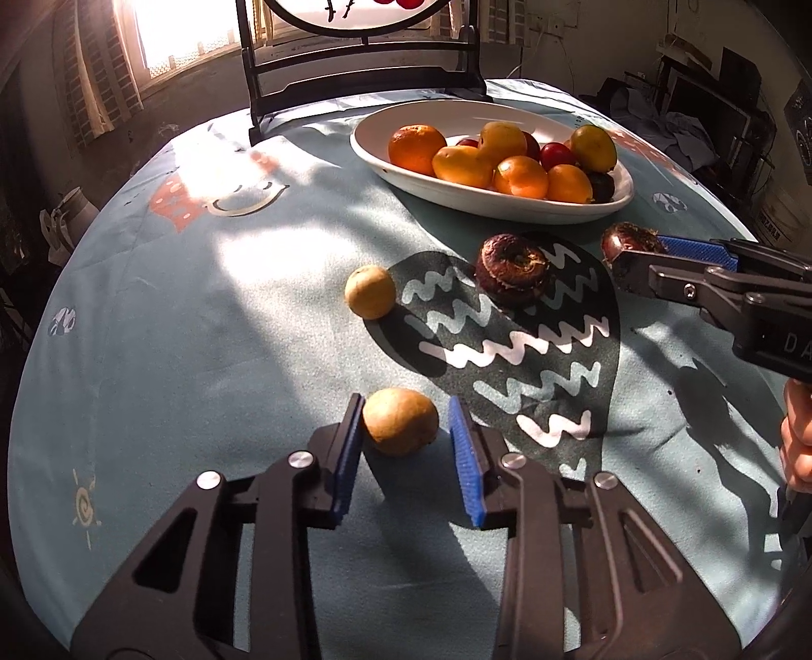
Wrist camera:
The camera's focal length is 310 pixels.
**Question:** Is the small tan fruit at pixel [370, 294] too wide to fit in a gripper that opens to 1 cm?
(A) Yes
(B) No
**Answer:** A

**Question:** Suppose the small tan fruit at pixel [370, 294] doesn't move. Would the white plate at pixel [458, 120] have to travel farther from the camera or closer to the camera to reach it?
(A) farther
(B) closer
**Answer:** B

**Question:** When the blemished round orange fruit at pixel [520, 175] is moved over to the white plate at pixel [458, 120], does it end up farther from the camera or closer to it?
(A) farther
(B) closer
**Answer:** A

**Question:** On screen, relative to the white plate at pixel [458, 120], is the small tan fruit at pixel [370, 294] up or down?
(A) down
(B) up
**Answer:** A

